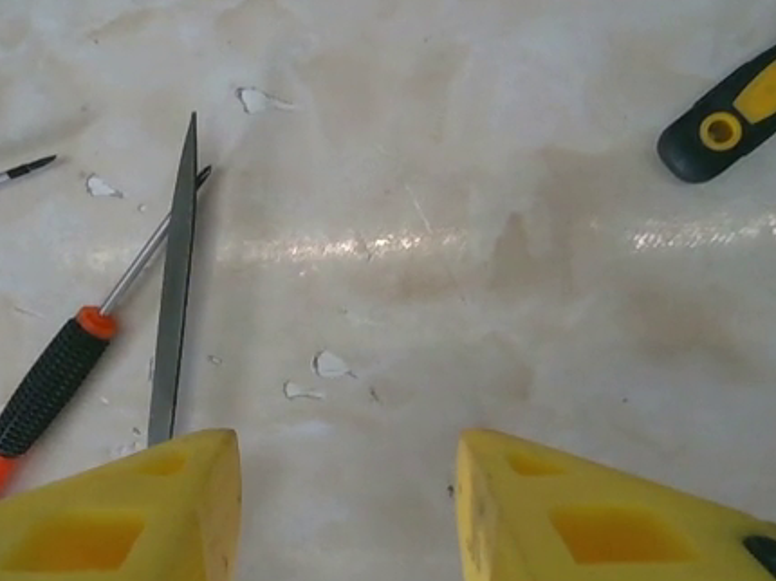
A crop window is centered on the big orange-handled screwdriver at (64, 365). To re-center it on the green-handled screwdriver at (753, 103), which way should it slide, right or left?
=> right
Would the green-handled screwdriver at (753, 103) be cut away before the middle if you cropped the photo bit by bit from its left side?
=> no
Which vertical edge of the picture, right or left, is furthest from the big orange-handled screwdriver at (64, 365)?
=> right
